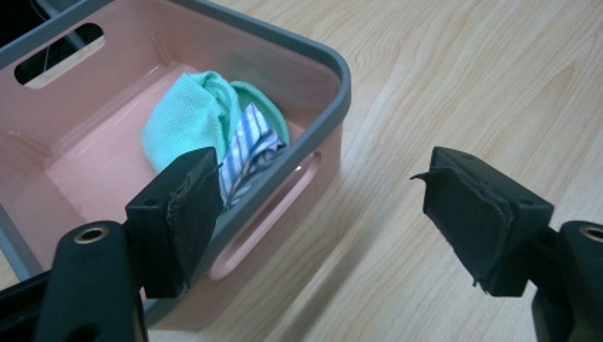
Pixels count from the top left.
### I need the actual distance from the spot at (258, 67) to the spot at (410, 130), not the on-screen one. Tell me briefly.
Taking depth into account, the spot at (258, 67) and the spot at (410, 130) are 0.135 m apart.

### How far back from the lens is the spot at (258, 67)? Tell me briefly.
Looking through the camera, the spot at (258, 67) is about 0.252 m away.

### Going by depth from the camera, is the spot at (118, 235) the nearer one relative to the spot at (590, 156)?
Yes

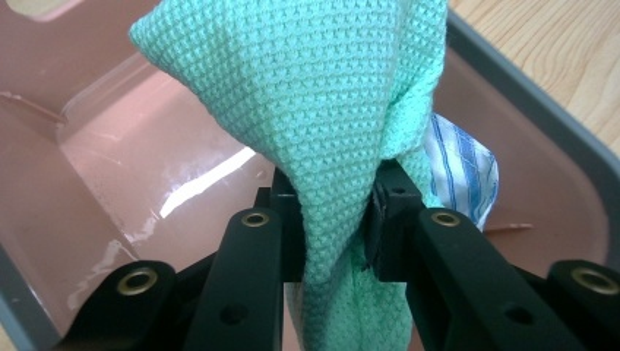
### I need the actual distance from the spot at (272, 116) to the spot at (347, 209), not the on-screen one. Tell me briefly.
Taking depth into account, the spot at (272, 116) and the spot at (347, 209) are 0.031 m apart.

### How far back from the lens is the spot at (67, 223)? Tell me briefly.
Looking through the camera, the spot at (67, 223) is about 0.160 m away.

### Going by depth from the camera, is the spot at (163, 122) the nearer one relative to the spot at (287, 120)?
No

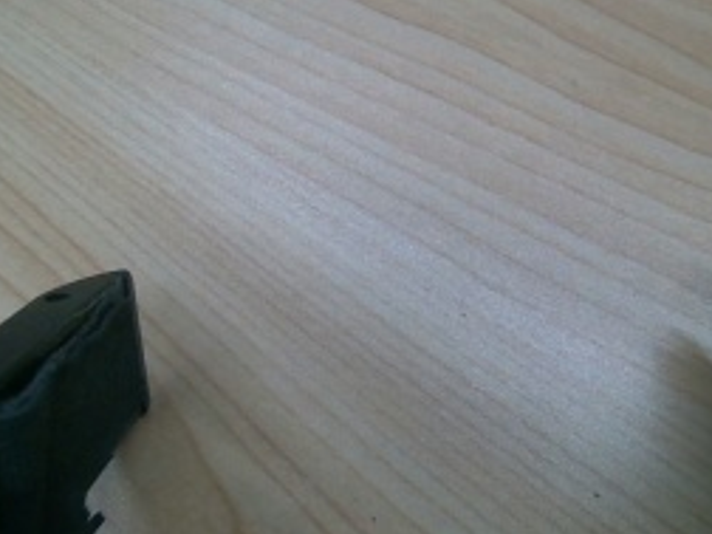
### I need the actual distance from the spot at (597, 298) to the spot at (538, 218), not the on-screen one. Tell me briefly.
Taking depth into account, the spot at (597, 298) and the spot at (538, 218) are 0.017 m apart.

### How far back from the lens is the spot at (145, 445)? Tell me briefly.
Looking through the camera, the spot at (145, 445) is about 0.097 m away.

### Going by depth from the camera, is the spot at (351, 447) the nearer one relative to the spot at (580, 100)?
Yes

